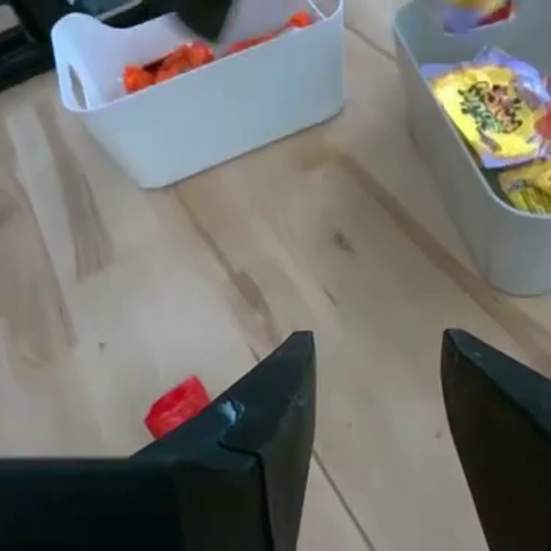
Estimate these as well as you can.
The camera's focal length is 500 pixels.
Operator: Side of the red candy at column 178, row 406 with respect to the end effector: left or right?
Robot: Left.
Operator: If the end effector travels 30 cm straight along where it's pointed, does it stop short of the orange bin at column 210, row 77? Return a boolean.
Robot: False
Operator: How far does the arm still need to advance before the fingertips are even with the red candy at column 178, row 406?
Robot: 11.9 cm.
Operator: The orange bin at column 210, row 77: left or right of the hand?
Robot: Left.
